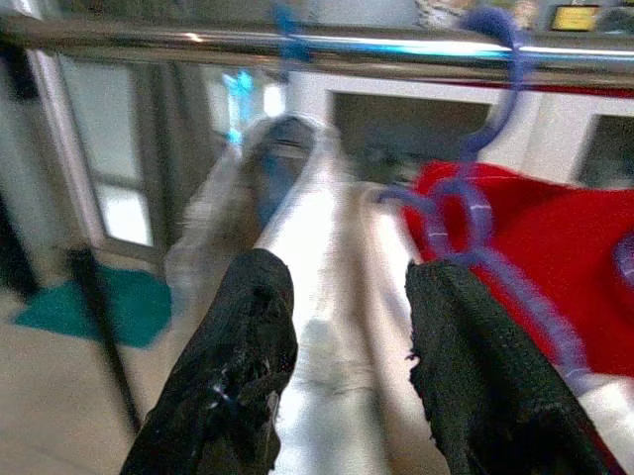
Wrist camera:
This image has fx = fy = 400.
Let me know the depth of the spot at pixel (21, 26).
approx. 228 millimetres
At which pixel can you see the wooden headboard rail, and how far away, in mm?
I can't answer that: there isn't a wooden headboard rail in the photo.
In three-dimensional space, how far apart are the spot at pixel (487, 300) and the spot at pixel (502, 63)?
approx. 116 millimetres
